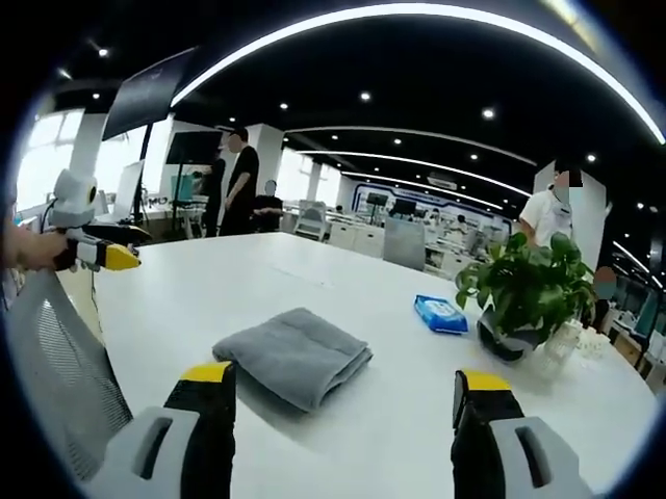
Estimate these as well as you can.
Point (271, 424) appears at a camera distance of 0.2 m.
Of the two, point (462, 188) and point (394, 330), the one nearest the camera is point (394, 330).
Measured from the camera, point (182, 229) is 1.8 m away.
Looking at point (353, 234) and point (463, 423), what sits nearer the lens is point (463, 423).
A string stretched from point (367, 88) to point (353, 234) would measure 2.2 m.
